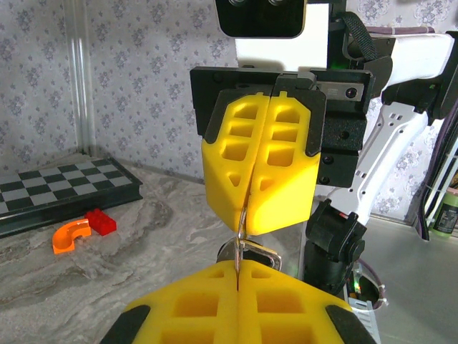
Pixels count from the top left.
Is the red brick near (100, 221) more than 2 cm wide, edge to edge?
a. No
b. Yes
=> b
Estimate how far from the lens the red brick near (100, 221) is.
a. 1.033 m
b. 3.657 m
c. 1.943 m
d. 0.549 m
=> d
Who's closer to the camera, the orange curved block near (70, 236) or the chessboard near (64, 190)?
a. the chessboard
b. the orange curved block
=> b
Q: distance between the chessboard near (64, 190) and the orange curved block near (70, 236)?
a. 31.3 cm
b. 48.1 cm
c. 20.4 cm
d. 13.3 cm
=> d
